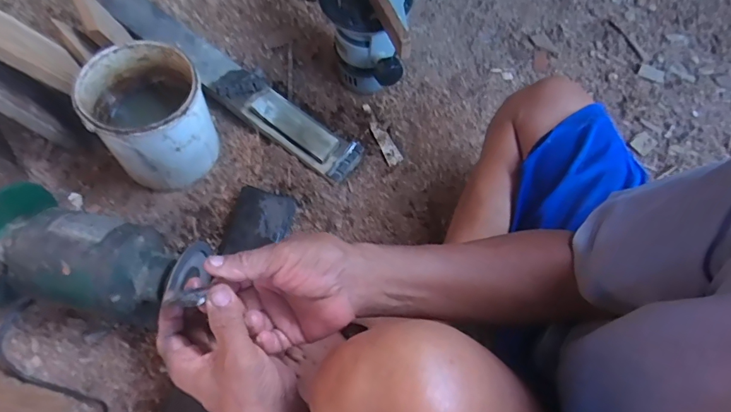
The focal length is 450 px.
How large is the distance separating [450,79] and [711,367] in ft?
2.49

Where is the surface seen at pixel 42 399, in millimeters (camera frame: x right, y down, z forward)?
(-446, 268, 608)

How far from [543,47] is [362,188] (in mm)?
483

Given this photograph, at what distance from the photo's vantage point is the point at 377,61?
2.622 feet

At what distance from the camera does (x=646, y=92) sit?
2.908 ft

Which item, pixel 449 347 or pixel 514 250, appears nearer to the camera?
pixel 449 347

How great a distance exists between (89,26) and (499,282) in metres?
0.79

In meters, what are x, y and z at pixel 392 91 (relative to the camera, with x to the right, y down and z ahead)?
(0.052, -0.225, 0.893)

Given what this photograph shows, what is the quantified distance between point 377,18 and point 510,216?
0.38 m

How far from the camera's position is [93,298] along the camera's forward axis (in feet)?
1.83

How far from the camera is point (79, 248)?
547 mm

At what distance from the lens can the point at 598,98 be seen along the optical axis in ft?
2.99

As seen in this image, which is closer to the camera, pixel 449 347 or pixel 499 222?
pixel 449 347

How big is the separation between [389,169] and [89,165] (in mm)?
538

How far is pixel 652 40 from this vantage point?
0.94 meters

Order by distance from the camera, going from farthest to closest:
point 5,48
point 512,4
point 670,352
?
point 512,4 > point 5,48 > point 670,352

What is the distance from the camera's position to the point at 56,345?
2.198 ft

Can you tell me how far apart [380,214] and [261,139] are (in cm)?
27.2

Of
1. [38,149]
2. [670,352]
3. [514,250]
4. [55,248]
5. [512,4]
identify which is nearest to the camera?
[670,352]

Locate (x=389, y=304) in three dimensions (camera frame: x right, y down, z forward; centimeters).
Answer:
(2.0, 8.3, 38.0)

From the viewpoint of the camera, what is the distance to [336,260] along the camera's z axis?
0.36 metres

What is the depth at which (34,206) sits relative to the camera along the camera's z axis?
2.034ft

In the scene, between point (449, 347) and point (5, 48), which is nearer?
point (449, 347)
